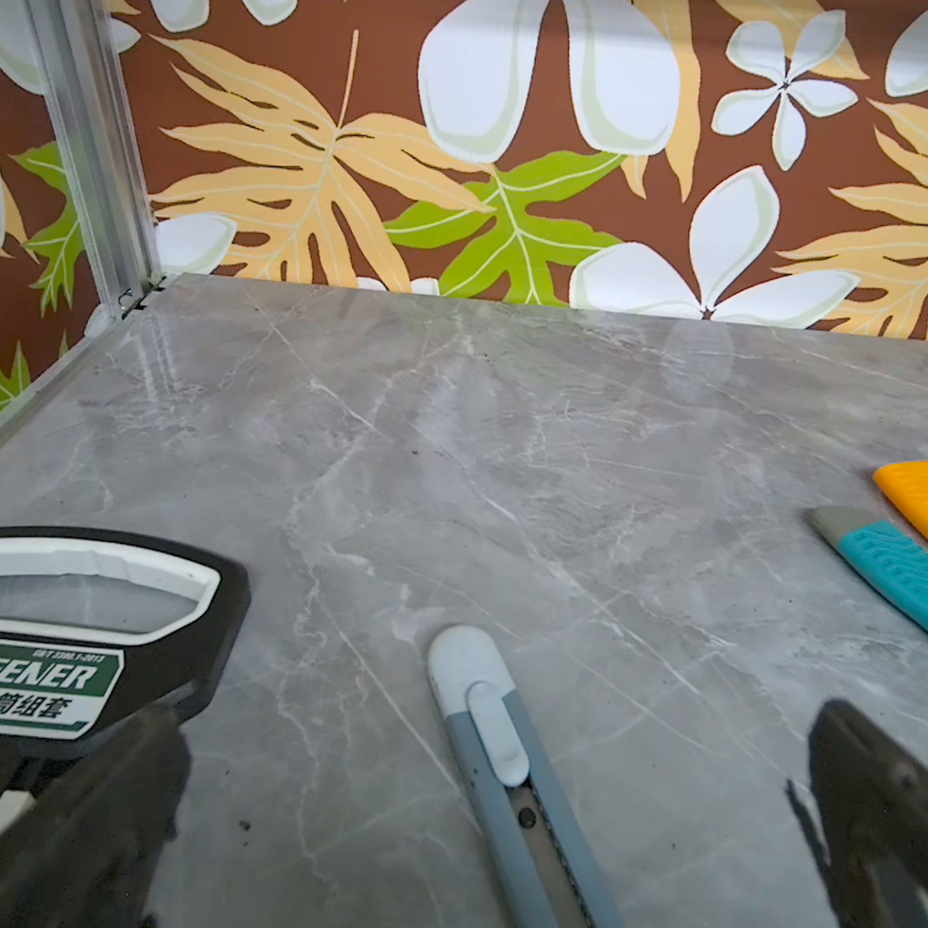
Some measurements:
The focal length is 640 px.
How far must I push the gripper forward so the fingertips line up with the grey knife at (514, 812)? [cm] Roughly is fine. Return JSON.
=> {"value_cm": 6}
